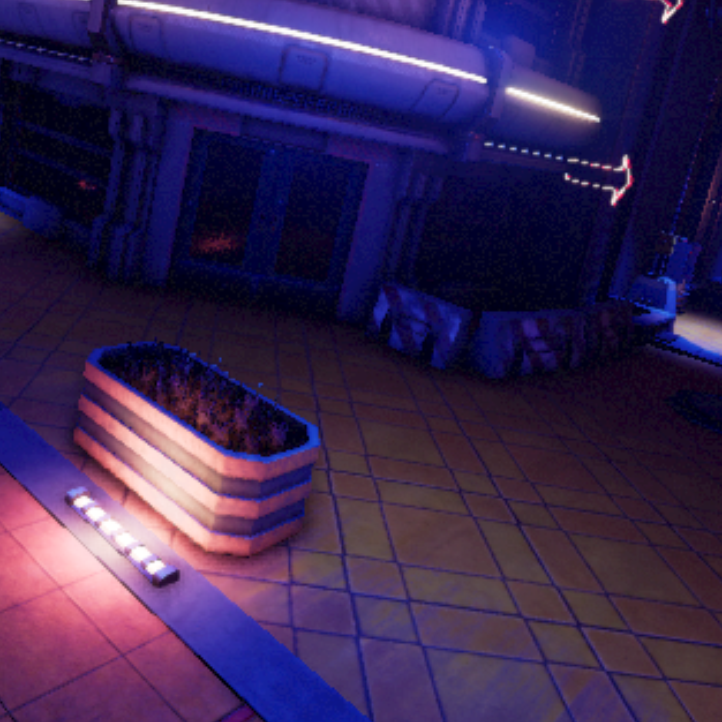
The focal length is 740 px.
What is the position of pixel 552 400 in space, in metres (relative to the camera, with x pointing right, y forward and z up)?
(2.67, 10.95, -0.45)

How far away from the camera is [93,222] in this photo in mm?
11639

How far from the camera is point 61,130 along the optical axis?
1293 cm

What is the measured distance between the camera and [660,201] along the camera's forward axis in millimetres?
19907

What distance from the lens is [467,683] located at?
5.24 m

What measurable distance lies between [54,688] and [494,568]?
355 cm

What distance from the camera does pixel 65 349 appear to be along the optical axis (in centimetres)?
854

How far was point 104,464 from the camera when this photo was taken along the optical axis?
20.7ft

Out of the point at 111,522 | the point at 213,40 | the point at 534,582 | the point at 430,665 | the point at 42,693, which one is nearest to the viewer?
the point at 42,693

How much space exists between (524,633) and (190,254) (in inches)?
312

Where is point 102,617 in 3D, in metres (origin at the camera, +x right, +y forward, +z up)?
(-1.64, 4.91, -1.56)

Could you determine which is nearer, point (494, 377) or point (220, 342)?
point (220, 342)

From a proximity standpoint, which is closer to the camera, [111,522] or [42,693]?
[42,693]

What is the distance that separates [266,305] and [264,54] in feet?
13.9

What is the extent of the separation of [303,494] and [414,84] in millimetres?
6353

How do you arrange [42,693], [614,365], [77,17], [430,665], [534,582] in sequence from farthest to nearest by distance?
[614,365], [77,17], [534,582], [430,665], [42,693]

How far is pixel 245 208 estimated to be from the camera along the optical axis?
11542mm

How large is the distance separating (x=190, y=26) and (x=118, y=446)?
5991mm

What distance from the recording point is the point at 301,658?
504 cm

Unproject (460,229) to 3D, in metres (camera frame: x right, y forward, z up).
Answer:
(1.92, 14.39, 2.65)

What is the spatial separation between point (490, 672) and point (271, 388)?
4.36 meters

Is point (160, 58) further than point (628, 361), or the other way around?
point (628, 361)

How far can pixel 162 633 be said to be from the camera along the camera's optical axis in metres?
4.93
